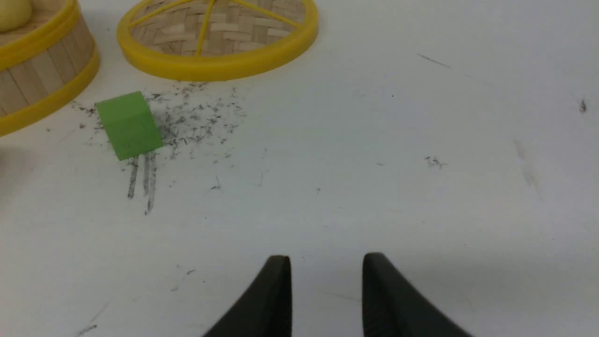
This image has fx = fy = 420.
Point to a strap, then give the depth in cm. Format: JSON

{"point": null, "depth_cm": null}

